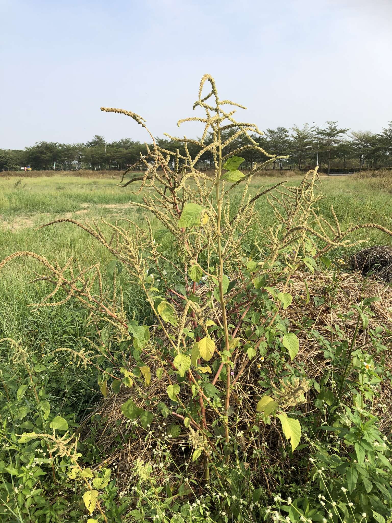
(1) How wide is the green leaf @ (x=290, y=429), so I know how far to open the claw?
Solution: about 0.06 m
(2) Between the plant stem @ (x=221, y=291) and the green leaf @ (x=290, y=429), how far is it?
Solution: about 0.50 m
